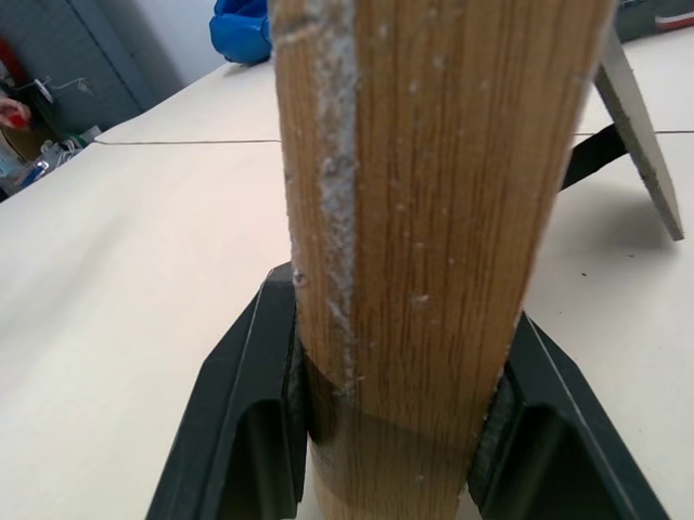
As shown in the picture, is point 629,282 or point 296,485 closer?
point 296,485

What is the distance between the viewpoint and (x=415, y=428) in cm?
6.3

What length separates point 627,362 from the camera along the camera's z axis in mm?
109

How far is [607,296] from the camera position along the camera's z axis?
0.124m

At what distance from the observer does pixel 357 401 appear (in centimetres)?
6.0

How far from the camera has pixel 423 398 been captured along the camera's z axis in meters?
0.060

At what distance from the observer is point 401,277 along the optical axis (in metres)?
0.053

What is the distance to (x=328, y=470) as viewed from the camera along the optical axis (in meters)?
0.071

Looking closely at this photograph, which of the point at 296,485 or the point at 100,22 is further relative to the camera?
the point at 100,22

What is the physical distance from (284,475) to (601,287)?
0.110 m

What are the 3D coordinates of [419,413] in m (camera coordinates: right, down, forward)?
(0.011, 0.022, 0.061)

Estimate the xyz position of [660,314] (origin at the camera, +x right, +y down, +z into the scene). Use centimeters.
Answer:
(8.7, 1.5, 11.5)

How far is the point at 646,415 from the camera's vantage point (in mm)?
98

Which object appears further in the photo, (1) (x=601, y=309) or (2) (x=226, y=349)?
(1) (x=601, y=309)

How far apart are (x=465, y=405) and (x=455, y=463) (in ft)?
0.041

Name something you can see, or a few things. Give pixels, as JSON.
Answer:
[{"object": "fold-out stand", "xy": [640, 119]}]
